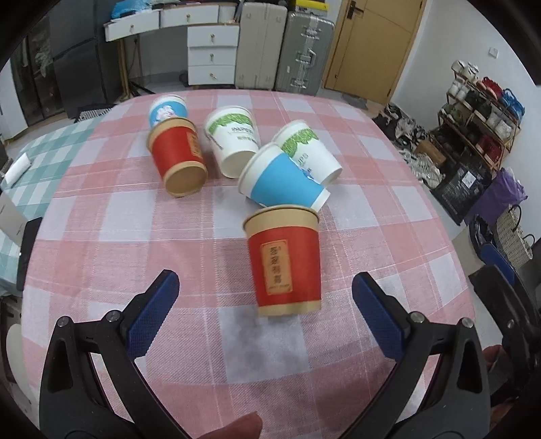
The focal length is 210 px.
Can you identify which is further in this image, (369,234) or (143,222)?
(369,234)

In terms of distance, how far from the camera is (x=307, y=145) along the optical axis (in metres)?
0.24

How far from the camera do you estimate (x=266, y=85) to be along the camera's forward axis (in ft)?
4.45

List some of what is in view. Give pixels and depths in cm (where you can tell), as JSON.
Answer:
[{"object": "shoe rack", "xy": [480, 111]}, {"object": "pink checked tablecloth", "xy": [101, 236], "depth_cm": 19.3}, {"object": "small blue cup", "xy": [167, 110], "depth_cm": 25.5}]

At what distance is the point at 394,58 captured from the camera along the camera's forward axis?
4.992 feet

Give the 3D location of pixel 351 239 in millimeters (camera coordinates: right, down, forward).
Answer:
(108, 32, 243)

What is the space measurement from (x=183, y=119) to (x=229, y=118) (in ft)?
0.20

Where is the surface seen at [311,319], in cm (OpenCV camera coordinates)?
(4.5, 10.3, 18.2)

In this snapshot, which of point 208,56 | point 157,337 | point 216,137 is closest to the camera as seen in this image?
point 157,337

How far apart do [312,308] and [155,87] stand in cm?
202.4

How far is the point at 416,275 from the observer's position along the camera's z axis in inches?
8.78

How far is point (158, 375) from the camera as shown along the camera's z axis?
0.416ft

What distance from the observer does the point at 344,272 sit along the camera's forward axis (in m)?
0.22

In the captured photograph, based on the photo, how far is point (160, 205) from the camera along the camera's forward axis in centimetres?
23.2

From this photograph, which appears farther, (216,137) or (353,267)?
(216,137)

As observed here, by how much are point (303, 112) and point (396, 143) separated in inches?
50.88

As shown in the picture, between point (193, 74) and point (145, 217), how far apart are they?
57.67 inches

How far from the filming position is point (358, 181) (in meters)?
0.31
